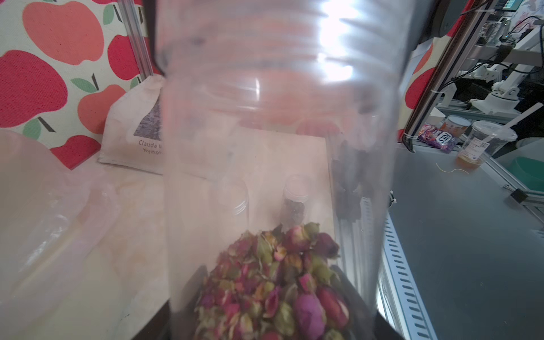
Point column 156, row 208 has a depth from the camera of 44.0 centimetres.
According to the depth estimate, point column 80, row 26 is 52.8 centimetres from the camera.
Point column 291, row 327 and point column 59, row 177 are 23.7 centimetres apart.
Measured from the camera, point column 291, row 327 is 6.1 centimetres away.
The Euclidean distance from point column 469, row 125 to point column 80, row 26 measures 130.1 centimetres.
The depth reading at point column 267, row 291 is 7.5 centimetres.
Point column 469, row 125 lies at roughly 70.4 centimetres from the camera.
